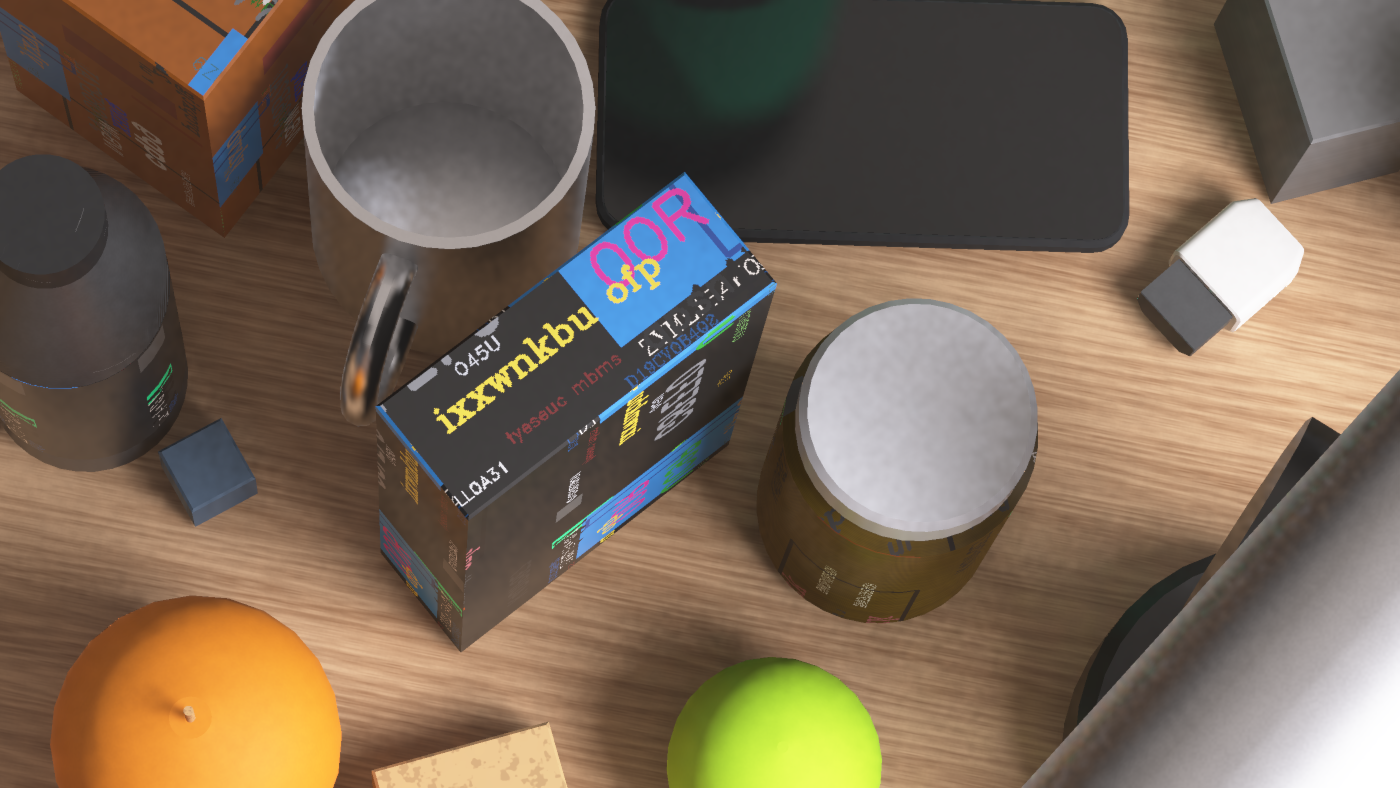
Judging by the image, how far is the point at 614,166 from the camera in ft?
4.030

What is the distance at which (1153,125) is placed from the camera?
4.100 ft

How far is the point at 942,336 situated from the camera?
111.2cm

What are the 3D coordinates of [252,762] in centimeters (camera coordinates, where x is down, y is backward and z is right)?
(9.4, -112.4, -11.4)

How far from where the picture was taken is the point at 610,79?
1.234m

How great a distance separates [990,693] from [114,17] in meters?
0.303

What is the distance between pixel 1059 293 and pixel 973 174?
0.135ft

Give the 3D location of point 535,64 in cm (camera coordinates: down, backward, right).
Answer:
(-8.7, -117.3, -4.4)

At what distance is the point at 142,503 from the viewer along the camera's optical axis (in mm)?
1205

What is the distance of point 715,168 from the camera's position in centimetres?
123.0

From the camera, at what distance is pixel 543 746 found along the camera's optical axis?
117.2cm

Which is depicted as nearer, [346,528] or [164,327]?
[164,327]

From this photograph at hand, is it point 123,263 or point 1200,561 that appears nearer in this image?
point 123,263

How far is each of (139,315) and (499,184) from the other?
0.521ft

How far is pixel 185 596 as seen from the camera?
1159 millimetres

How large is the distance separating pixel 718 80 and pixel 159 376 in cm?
18.7

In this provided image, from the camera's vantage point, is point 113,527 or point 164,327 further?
point 113,527
